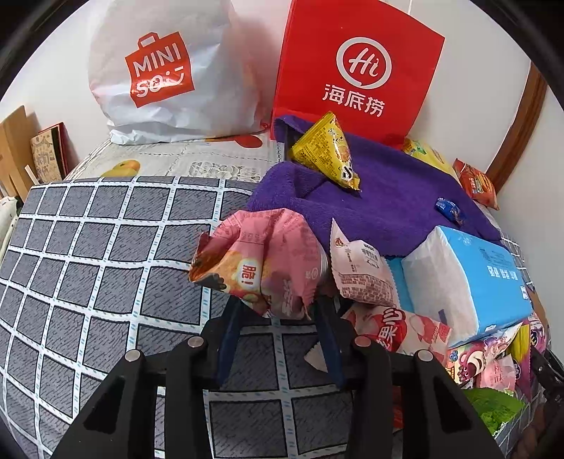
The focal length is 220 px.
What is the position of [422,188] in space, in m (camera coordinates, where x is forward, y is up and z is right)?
(0.286, 0.093, 0.233)

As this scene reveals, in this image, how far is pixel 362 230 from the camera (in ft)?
0.477

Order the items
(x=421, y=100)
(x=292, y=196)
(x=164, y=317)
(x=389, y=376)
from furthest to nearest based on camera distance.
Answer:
(x=421, y=100) → (x=292, y=196) → (x=164, y=317) → (x=389, y=376)

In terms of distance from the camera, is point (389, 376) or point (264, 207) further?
point (264, 207)

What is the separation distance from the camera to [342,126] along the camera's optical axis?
283 millimetres

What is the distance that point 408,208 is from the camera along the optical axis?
23.4 cm

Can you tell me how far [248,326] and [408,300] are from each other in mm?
127

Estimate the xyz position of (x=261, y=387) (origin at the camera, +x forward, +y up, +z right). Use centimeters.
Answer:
(9.7, -7.5, -0.9)

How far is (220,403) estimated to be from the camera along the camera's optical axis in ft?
0.288

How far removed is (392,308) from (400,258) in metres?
0.076

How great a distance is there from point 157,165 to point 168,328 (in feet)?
0.623

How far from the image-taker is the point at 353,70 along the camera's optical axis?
8.46 inches

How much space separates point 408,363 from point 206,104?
30.8 cm

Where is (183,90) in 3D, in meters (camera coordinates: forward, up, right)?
(0.196, 0.188, -0.116)

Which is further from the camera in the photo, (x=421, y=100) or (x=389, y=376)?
(x=421, y=100)

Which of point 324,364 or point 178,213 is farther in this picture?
point 178,213

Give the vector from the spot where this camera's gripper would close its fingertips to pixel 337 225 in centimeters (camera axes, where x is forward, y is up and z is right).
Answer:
(0.6, 4.7, 3.8)

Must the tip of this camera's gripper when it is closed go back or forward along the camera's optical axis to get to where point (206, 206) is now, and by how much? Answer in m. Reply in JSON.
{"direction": "forward", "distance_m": 0.035}

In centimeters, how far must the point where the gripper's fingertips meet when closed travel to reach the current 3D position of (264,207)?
6.5

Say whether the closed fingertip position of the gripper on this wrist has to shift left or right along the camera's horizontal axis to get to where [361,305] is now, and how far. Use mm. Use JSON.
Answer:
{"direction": "right", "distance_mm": 52}

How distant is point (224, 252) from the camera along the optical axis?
9.5 cm

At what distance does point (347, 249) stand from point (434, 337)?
0.078 m

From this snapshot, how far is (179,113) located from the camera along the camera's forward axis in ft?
0.733

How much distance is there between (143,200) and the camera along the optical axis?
0.157 metres

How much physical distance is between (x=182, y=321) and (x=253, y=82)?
306mm

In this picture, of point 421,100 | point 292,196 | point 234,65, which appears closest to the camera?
point 292,196

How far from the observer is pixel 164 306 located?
11.4cm
